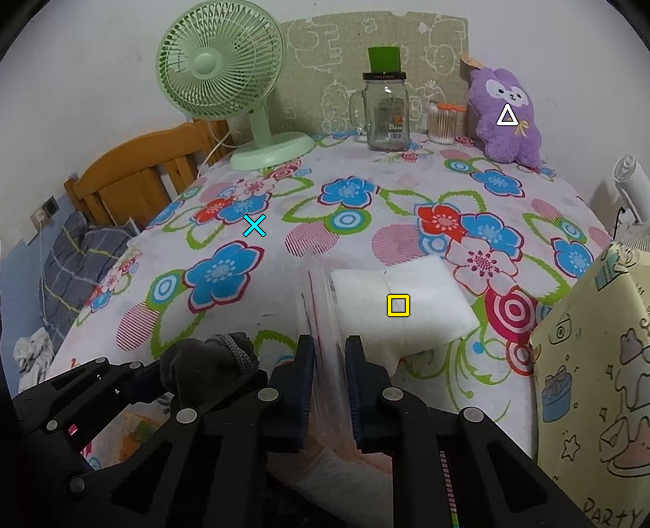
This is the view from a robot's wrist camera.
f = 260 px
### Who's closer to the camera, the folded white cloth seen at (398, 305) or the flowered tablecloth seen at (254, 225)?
The folded white cloth

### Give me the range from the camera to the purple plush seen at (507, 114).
About 12.3 inches

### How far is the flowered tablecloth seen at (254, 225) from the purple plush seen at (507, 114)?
About 17.5 inches

